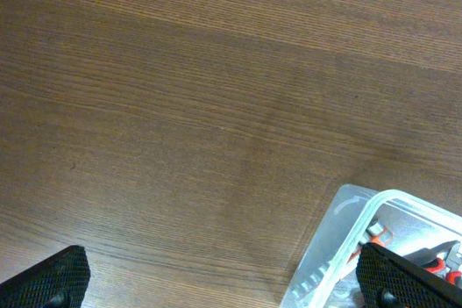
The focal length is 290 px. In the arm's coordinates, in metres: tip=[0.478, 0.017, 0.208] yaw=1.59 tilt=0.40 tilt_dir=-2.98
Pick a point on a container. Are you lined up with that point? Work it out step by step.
Container: at (418, 226)
Going straight down, the gripper lands at: (235, 178)
Offset right in the image ≈ 0.199 m
Offset up in the image ≈ -0.049 m
Image right, in the arm's axes = (cos(yaw), sin(yaw)) = (cos(1.59), sin(1.59)) = (-0.019, 1.000)
Image up, in the arm's axes = (-sin(yaw), cos(yaw)) = (-1.000, -0.019)
Move = offset right × image right + offset up × image up = 0.199 × (-0.019, 1.000) + (-0.049) × (-1.000, -0.019) = (0.045, 0.200) m
New position = tip + move = (0.478, 0.017) + (0.045, 0.200) = (0.523, 0.217) m
Length of the move = √(0.045² + 0.200²) = 0.205 m
Lined up (within 0.02 m)? 0.205 ≥ 0.02, so no
